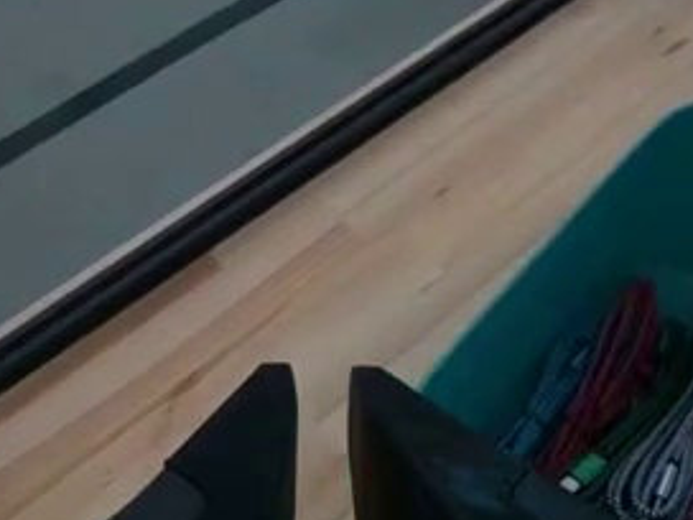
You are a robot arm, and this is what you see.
[request] Roughly how far is the surface at column 531, row 414 from the surface at column 146, row 54 in the actual scene? Tell me briefly.
[reply] I get 1.61 m.
[request] Roughly how far is the surface at column 256, row 19 from the surface at column 118, row 174 in the actual scene? Tell me briefly.
[reply] I get 0.53 m.
[request] Roughly how far is the surface at column 505, row 253 from the surface at column 426, row 411 in the actual scene? Tell me briefly.
[reply] I get 0.43 m.
[request] Estimate depth: the surface at column 146, row 54. Tell me briefly.
[reply] Roughly 1.84 m.
[request] How much further from the camera does the surface at column 531, row 414 appear to be than the surface at column 426, row 411? Tell me briefly.
[reply] That's about 0.33 m.
[request] Depth to the surface at column 505, row 253, please. Tell me briefly.
[reply] About 0.51 m.
[request] The surface at column 256, row 19 is how far from the camera? Tell me briefly.
[reply] Looks like 1.90 m.
[request] For this image, determine the depth of the surface at column 118, row 174. Tell me briefly.
[reply] Estimated at 1.63 m.
